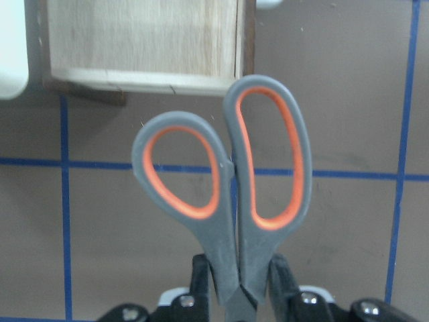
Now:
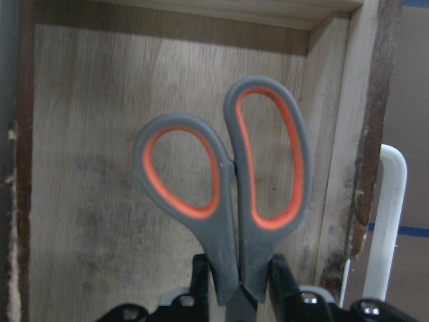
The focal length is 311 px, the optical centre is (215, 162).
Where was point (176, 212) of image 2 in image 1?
moved
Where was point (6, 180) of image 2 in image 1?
out of view
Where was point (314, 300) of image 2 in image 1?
on the gripper
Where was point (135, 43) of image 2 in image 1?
out of view
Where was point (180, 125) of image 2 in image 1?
moved
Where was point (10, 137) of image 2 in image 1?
out of view
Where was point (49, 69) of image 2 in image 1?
out of view
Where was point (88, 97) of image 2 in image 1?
out of view
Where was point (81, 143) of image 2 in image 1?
out of view
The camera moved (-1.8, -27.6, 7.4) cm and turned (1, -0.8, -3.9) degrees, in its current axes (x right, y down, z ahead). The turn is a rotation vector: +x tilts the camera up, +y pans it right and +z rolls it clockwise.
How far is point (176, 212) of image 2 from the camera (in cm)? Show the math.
Match in image 1: it moved, so can't triangulate
Estimated depth ~ 14.2 cm
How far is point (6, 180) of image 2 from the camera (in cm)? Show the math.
Match in image 1: out of view, so can't triangulate
Estimated depth ~ 12.4 cm
